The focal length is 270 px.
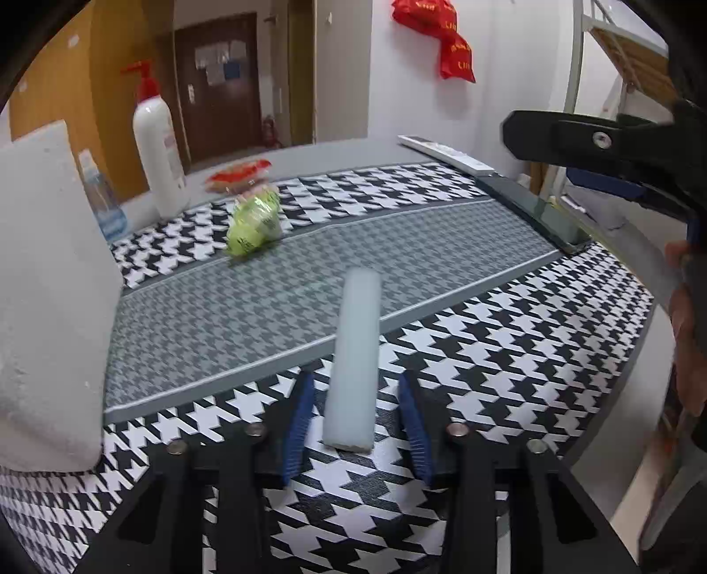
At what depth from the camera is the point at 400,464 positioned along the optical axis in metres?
0.103

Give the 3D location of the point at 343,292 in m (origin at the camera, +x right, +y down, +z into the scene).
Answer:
(-0.007, -0.009, 0.164)

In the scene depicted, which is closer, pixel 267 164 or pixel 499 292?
pixel 499 292

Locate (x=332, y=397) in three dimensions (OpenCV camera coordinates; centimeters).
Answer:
(-1.0, 4.0, 11.7)

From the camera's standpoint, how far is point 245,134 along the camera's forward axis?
2.838m

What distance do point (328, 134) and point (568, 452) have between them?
1.907 m

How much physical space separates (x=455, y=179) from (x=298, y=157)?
0.760ft

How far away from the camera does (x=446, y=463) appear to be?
6.1 centimetres

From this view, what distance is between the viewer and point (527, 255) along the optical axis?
210 mm

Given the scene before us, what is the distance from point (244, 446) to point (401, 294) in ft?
0.433

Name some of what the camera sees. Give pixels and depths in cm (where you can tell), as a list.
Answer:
- pale foam strip [356,353]: 13.2 cm
- white foam block [49,300]
- houndstooth tablecloth [507,353]: 14.2 cm
- green crinkly bag [256,225]: 18.4 cm

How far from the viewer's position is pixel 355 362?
0.128 metres

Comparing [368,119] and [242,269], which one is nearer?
[242,269]

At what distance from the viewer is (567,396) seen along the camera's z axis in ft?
0.392

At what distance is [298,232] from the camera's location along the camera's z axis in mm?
219

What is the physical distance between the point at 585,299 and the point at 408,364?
0.181 m

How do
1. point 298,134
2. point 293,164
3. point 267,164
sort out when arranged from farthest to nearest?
1. point 298,134
2. point 293,164
3. point 267,164

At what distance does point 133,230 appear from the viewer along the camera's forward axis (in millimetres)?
243
